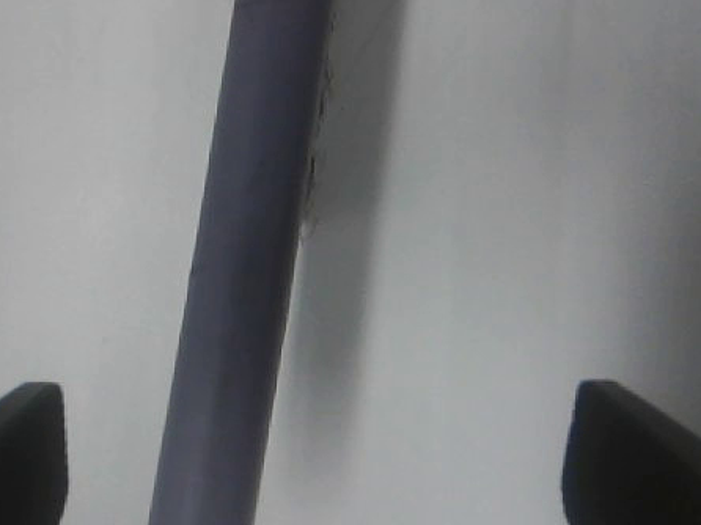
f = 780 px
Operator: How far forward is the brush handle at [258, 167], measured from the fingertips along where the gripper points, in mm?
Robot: 93
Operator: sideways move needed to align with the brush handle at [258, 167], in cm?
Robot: 1.3 left
